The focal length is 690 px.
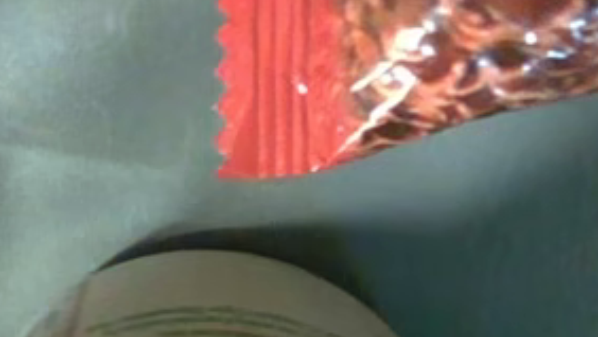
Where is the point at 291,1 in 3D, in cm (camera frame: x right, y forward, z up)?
(-0.1, 7.7, 1.8)

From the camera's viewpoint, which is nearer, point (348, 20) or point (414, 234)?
point (348, 20)

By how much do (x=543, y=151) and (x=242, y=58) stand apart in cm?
4.2

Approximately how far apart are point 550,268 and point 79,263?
6.6 cm

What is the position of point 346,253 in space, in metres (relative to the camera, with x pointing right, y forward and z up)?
(0.006, 0.098, -0.012)

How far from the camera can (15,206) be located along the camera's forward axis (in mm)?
93

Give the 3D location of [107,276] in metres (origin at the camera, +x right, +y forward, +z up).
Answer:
(-0.026, 0.091, -0.015)

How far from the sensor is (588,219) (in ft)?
0.322

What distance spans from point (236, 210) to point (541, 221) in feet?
0.134

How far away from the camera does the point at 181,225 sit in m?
0.095

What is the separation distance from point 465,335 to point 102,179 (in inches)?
2.21

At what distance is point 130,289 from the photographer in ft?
0.283

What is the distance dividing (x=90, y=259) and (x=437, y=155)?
50mm

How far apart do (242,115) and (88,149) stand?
26mm

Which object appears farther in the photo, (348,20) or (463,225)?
(463,225)

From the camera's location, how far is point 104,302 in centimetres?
8.5

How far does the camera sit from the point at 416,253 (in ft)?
0.322

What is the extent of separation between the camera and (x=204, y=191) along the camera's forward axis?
94 mm

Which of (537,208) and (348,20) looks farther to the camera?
(537,208)

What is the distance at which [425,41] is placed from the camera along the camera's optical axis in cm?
7.5

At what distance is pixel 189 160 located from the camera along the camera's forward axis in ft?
0.306
